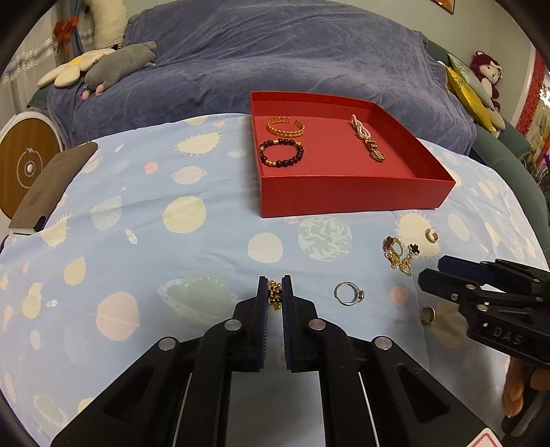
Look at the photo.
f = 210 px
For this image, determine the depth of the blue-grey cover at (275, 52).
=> about 0.767 m
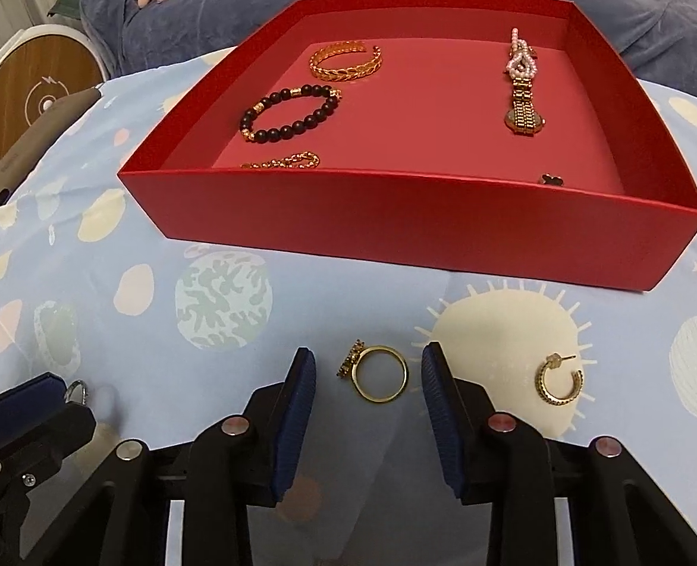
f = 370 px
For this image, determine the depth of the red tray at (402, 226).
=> about 0.124 m
